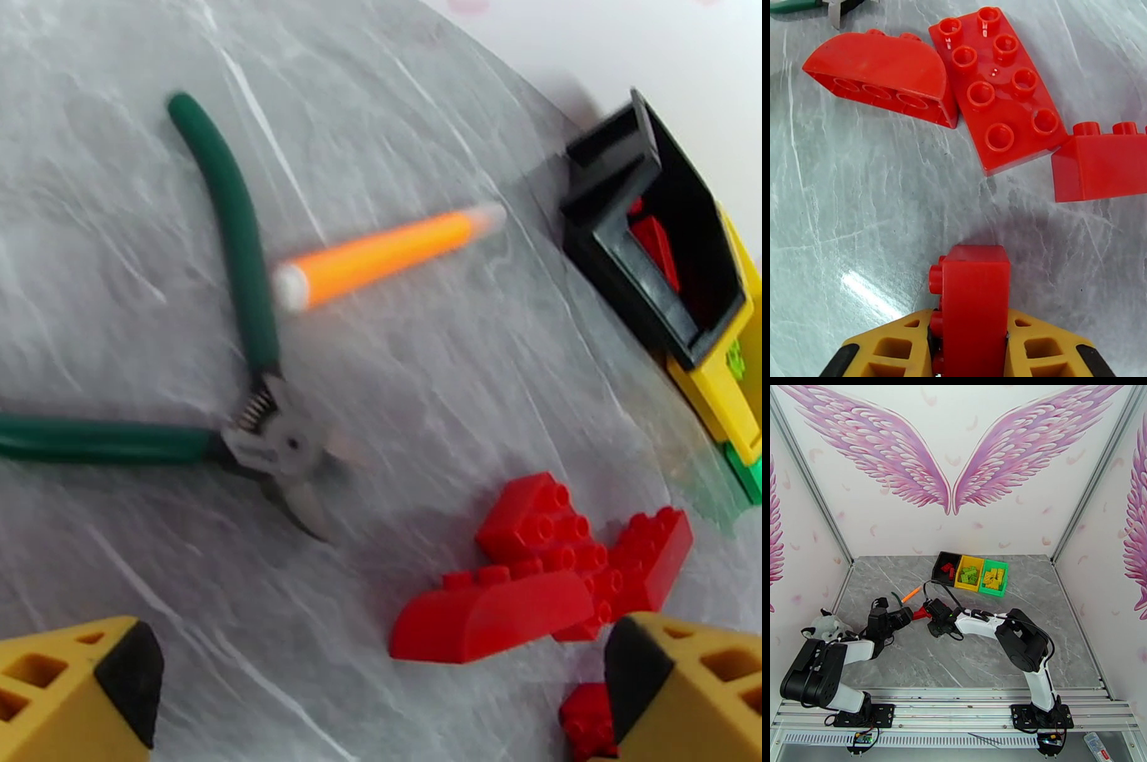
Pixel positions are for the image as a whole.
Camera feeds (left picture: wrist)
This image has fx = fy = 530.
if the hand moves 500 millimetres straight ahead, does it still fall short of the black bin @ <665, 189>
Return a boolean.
False
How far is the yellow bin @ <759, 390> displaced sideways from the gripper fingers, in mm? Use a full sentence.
In the left-right direction, the yellow bin @ <759, 390> is displaced from the claw by 307 millimetres right.
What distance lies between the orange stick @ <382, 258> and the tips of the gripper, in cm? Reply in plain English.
Straight-line range from the fingertips to the orange stick @ <382, 258>: 12.8 centimetres.
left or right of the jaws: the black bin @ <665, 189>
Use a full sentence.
Compared with the jaws, the black bin @ <665, 189> is off to the right.
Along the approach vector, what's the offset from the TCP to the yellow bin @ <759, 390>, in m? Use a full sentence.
The gripper's remaining advance to be level with the yellow bin @ <759, 390> is 0.253 metres.
